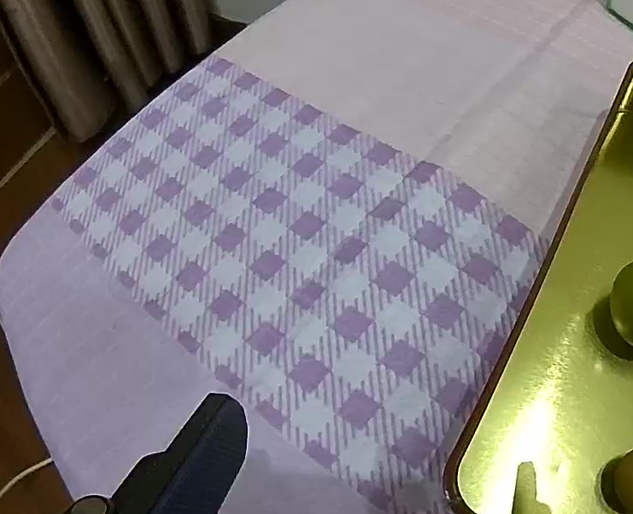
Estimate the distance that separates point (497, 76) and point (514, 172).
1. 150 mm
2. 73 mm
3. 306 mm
2
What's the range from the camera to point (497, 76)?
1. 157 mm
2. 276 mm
2
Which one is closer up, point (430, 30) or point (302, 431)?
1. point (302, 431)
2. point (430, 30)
1
